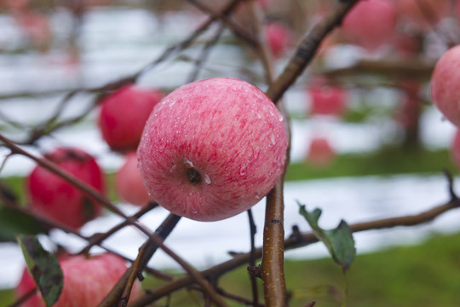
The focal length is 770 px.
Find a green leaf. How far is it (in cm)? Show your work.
Pixel: (332, 238)
Endpoints: (300, 204), (353, 259)
Size in the image = sqrt((353 - 300)^2 + (259 - 204)^2) = 76 px
Actual size: about 4.7 cm
Depth = focal length * actual size / size in the image = 770 * 4.7 / 76 = 47.6 cm
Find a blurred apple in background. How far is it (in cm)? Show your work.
Pixel: (63, 191)
Endpoints: (52, 219), (83, 151)
Size in the image = sqrt((83 - 52)^2 + (219 - 151)^2) = 75 px
Actual size: about 6.8 cm
Depth = focal length * actual size / size in the image = 770 * 6.8 / 75 = 69.8 cm
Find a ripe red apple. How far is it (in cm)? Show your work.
Pixel: (212, 149)
Endpoints: (147, 190), (277, 110)
Size in the image = sqrt((277 - 147)^2 + (190 - 110)^2) = 153 px
Actual size: about 9.0 cm
Depth = focal length * actual size / size in the image = 770 * 9.0 / 153 = 45.3 cm
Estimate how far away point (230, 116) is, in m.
0.45
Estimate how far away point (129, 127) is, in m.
0.78
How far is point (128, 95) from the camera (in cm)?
80.0
